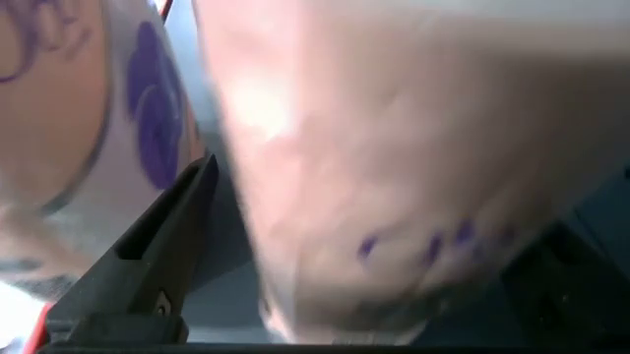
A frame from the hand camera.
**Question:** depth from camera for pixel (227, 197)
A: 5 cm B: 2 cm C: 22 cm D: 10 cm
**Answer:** C

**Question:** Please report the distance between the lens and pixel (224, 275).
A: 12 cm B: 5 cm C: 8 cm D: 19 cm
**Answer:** D

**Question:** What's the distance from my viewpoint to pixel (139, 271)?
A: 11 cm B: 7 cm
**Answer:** B

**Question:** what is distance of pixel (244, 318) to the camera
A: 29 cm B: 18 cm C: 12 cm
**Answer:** B

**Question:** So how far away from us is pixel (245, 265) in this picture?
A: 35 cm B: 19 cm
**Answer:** B

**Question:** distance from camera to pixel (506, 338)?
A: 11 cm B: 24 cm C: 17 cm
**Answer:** C

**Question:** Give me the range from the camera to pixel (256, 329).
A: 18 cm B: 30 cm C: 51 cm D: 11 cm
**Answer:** A

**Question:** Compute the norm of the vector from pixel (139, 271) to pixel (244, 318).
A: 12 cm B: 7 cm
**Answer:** A

